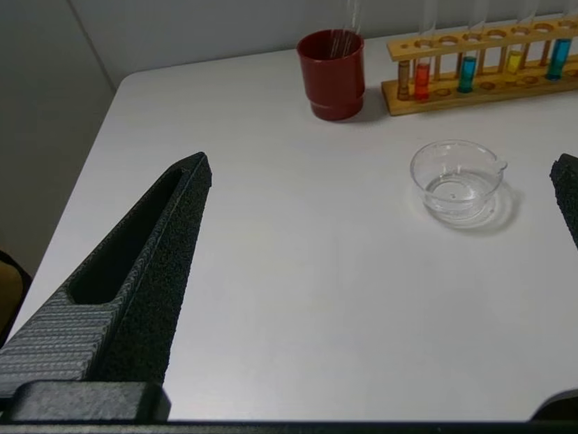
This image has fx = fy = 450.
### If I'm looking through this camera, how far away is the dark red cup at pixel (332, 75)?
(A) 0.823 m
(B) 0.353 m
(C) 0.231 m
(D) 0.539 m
D

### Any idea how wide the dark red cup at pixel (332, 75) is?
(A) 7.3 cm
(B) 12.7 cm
A

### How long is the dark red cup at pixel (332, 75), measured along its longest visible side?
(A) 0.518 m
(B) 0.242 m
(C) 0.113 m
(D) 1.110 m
C

